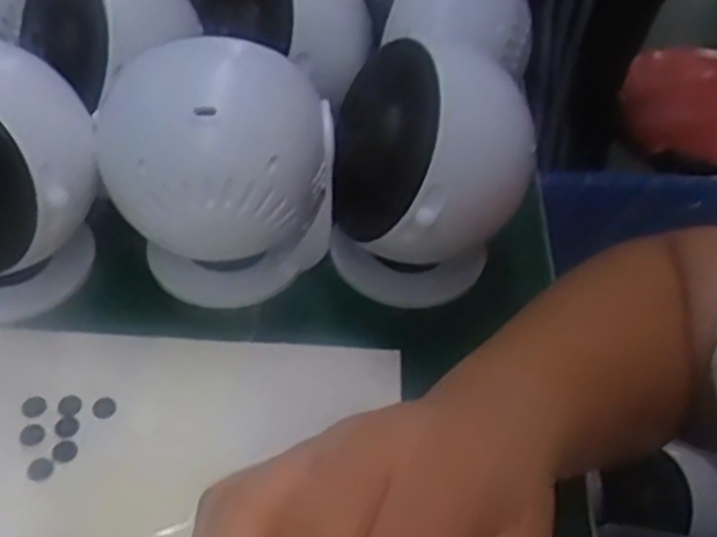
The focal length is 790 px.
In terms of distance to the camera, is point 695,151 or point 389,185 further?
point 695,151

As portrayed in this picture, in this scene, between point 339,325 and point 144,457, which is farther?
point 339,325

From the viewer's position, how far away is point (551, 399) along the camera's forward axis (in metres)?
0.30

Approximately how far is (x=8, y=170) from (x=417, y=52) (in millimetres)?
185

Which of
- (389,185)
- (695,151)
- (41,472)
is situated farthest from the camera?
(695,151)

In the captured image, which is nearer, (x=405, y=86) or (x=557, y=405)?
(x=557, y=405)

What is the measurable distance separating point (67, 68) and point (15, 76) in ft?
0.18

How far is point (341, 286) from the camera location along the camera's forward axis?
414 millimetres

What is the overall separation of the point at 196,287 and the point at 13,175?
11.0cm

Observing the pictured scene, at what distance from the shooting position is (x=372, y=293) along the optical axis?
0.41m

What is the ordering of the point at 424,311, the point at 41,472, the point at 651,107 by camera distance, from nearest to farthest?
the point at 41,472
the point at 424,311
the point at 651,107

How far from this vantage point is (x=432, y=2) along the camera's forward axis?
495mm

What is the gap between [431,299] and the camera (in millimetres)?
408

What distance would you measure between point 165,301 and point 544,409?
20.7cm

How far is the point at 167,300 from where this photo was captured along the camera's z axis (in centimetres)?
40.7

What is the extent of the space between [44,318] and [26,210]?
0.08 m

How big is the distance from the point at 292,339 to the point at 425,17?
24.6 cm

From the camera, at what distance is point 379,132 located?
1.225 feet

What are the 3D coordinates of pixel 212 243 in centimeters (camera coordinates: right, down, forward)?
(-6.7, -1.1, 36.5)

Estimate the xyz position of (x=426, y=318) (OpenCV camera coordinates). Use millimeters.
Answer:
(35, 26, 408)

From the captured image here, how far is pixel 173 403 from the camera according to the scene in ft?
1.19

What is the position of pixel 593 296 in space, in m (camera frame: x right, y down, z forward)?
(0.101, 0.012, 0.338)

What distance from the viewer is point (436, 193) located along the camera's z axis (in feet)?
1.14
